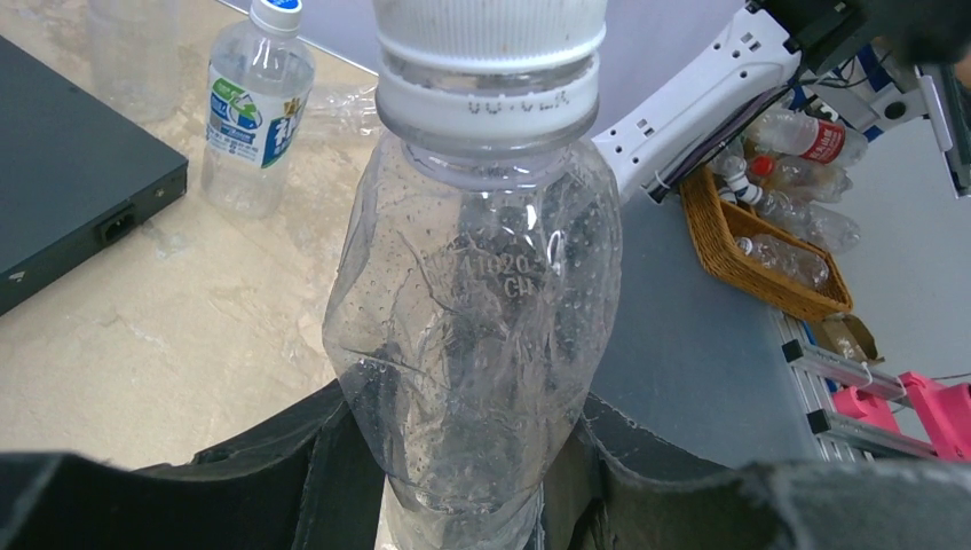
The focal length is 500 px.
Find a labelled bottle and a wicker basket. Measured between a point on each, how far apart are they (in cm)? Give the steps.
Labelled bottle: pixel (261, 62), depth: about 33.9 cm
Wicker basket: pixel (719, 222), depth: about 76.3 cm
Difference across the image: about 51.7 cm
Depth difference = 76.3 - 33.9 = 42.4 cm
Total distance = sqrt(difference across the image^2 + depth difference^2) = sqrt(51.7^2 + 42.4^2) = 66.9 cm
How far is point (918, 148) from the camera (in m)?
2.518
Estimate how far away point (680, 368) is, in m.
0.624
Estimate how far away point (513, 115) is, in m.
0.073
